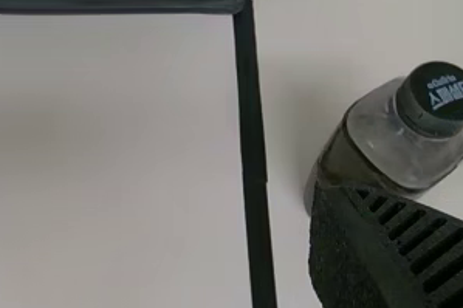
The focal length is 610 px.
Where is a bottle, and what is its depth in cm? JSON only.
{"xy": [400, 140], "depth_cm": 33.4}
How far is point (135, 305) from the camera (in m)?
0.430
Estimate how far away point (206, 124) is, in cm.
49.4
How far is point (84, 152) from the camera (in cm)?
47.9
